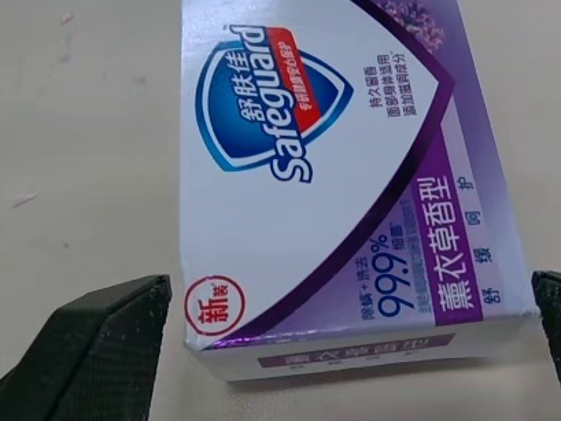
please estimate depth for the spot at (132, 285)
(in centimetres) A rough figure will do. roughly 9 cm
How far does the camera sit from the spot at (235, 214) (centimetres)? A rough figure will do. roughly 10 cm
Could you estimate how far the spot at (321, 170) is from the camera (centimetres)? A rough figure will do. roughly 10 cm
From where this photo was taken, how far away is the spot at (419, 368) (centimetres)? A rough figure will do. roughly 12 cm
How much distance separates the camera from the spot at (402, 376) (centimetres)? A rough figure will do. roughly 12 cm
